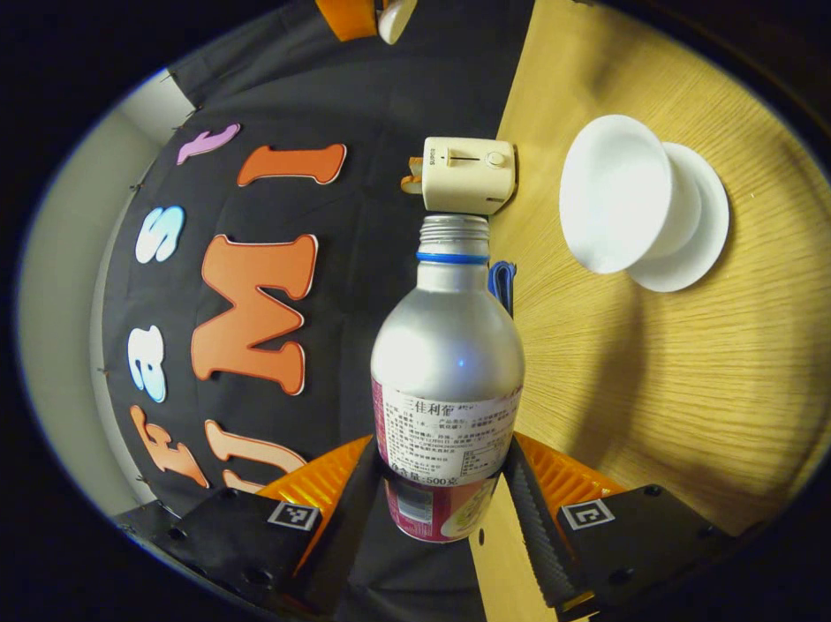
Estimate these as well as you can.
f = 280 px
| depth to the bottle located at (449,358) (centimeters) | 8.7 |
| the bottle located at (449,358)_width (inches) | 2.1 |
